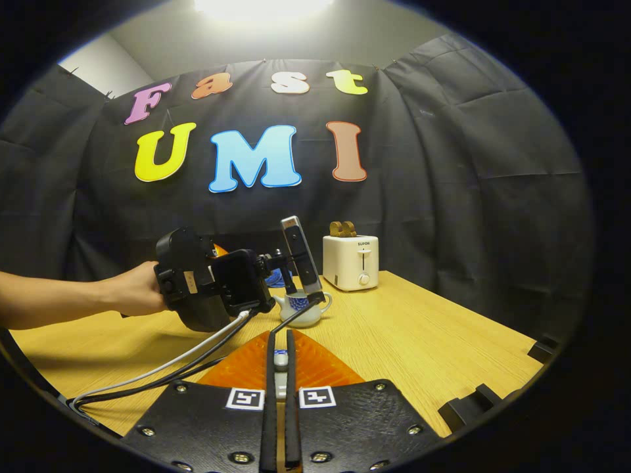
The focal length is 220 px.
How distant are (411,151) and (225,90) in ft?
3.02

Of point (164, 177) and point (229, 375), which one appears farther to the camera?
point (164, 177)

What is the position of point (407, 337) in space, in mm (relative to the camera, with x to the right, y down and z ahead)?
(161, 184, 285)

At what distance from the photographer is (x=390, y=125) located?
2.673 ft

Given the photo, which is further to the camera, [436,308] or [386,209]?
[386,209]

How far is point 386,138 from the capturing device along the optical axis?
0.82 meters

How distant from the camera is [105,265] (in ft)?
1.84

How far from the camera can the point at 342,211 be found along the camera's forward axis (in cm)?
79.1

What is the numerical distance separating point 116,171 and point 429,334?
49.37 inches

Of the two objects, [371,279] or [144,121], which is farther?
[144,121]

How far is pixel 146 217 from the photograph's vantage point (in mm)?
646

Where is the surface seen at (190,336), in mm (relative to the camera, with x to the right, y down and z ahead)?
(-212, 202, 283)

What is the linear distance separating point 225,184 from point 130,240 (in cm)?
50.9

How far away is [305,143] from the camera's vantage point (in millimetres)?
761

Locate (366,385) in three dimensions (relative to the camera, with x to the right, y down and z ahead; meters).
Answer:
(0.025, 0.069, 0.065)

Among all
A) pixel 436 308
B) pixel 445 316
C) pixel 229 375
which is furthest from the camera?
pixel 436 308

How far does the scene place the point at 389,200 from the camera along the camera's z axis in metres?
0.82

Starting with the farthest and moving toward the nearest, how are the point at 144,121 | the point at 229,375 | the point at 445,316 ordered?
the point at 144,121 → the point at 445,316 → the point at 229,375

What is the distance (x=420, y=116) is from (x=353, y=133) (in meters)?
0.36

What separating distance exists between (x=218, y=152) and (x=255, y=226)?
1.222 ft

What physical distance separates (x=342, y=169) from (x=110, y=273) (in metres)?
1.13

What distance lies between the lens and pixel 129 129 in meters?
0.59

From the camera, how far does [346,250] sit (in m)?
0.55
